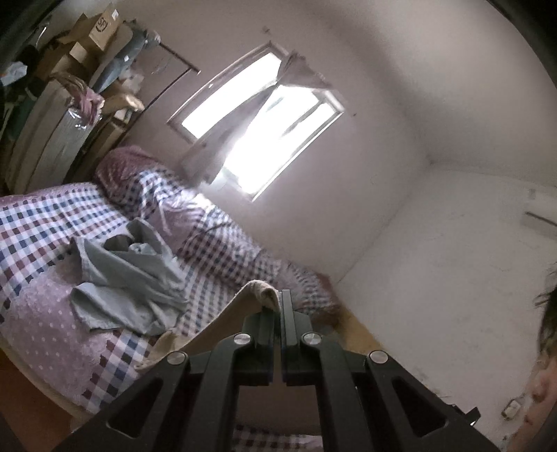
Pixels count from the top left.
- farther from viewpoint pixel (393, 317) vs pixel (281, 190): pixel (281, 190)
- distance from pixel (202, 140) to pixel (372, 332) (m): 1.88
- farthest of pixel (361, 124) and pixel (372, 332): pixel (361, 124)
